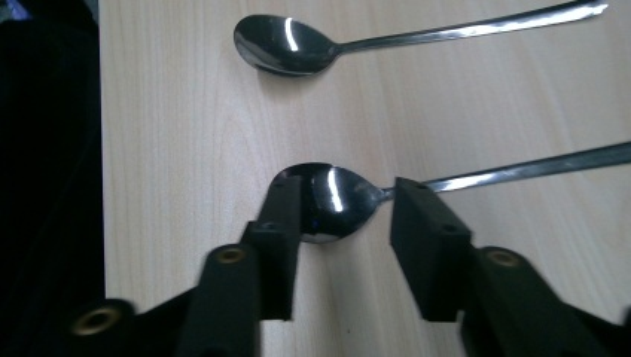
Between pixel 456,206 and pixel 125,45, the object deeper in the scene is pixel 125,45.
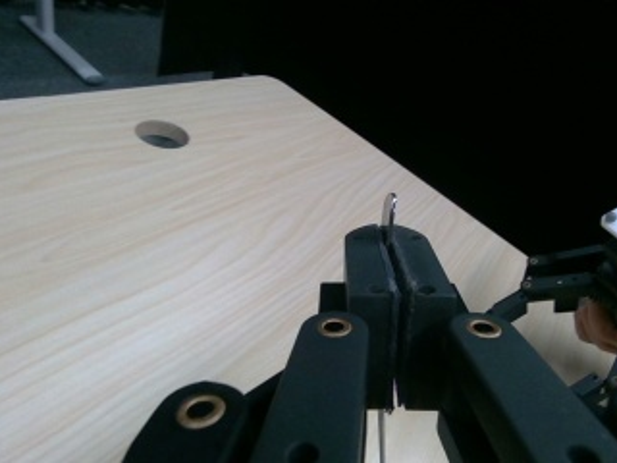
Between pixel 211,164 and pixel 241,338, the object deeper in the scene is pixel 211,164.
